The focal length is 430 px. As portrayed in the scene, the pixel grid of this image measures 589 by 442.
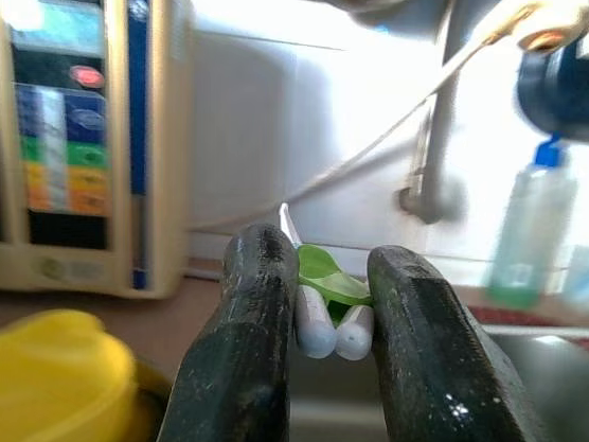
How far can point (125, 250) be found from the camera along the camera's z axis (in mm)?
379

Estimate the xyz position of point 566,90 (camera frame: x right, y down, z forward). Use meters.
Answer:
(0.304, -0.146, 0.471)

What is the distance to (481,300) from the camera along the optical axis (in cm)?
53.4

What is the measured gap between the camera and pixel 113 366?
0.246m

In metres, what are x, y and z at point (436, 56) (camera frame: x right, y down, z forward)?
(0.164, -0.190, 0.490)

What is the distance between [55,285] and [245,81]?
0.303 m

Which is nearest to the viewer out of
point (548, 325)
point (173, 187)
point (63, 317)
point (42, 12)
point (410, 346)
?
point (410, 346)

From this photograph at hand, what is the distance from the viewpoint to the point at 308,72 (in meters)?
0.512

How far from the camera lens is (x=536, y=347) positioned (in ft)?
1.579

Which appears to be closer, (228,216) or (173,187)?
(173,187)

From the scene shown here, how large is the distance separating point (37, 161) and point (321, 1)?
0.348m

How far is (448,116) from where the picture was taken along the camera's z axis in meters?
0.521

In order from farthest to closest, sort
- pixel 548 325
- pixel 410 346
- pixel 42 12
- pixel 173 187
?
pixel 548 325 → pixel 173 187 → pixel 42 12 → pixel 410 346

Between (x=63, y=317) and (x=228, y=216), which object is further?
(x=228, y=216)

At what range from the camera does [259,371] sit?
0.191ft

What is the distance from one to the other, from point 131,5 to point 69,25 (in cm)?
5.0

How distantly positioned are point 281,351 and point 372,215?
19.53 inches

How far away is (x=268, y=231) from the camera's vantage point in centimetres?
10.1

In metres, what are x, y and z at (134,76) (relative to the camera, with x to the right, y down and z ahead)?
(-0.128, -0.115, 0.342)

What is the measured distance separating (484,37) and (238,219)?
13.16 inches

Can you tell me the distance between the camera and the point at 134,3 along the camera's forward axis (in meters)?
0.329

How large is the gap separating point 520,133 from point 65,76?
1.648 ft

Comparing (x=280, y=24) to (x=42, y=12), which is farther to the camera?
(x=280, y=24)
